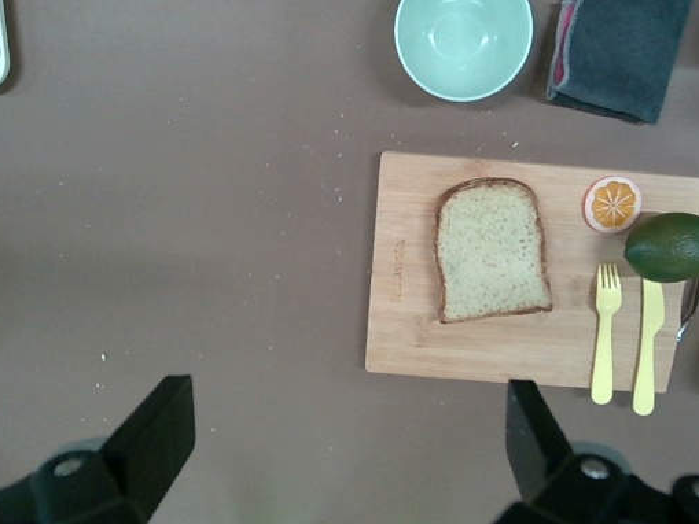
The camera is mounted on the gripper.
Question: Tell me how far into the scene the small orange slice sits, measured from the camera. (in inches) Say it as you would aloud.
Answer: Twenty-one inches

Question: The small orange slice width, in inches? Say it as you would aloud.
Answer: Two inches

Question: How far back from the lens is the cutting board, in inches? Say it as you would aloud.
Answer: Twenty-two inches

